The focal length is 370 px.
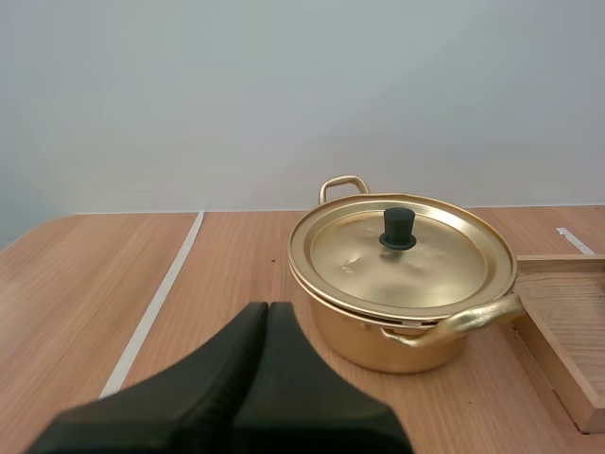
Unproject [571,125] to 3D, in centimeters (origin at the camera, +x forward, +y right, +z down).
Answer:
(44.2, 32.0, -11.6)

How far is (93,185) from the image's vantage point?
490 millimetres

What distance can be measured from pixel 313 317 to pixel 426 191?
0.271 m

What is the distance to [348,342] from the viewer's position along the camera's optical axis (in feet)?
0.860

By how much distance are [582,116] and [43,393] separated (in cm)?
60.3

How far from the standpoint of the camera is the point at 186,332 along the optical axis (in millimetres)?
314

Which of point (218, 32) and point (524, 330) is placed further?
point (218, 32)

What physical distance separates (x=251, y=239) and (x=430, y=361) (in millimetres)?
250

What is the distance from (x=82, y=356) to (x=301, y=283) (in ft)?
0.623

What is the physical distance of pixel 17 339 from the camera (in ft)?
1.023

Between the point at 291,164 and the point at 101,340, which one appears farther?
the point at 291,164

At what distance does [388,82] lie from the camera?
1.378 ft

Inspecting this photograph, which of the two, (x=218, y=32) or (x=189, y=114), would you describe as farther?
(x=189, y=114)

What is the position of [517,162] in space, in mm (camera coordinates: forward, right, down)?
(466, 268, -76)

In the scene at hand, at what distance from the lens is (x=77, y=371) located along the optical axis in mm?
281

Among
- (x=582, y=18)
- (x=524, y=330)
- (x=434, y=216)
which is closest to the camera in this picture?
(x=524, y=330)

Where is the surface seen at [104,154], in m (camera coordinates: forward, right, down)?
(0.467, -0.258, -0.085)

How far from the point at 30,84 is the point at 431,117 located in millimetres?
470

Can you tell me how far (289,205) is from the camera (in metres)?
0.502

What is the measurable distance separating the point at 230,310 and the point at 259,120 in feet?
0.753

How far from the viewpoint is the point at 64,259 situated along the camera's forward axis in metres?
0.416

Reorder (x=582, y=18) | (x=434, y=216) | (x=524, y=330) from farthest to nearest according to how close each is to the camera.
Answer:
(x=582, y=18), (x=434, y=216), (x=524, y=330)

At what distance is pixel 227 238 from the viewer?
44.6 cm
